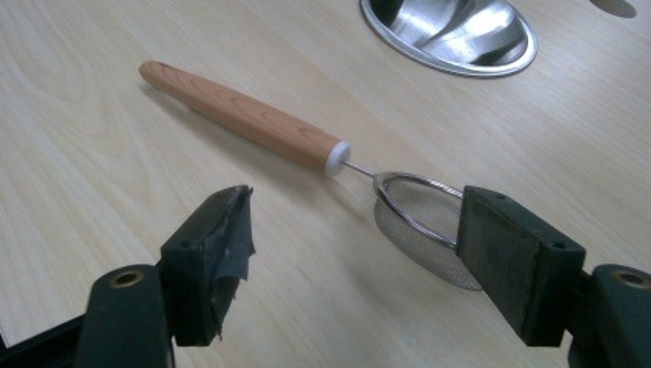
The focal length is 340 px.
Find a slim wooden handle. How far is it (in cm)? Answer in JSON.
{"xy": [258, 121], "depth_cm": 14.9}
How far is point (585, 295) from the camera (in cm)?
6.3
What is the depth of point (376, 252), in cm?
15.3
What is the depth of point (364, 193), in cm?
16.9
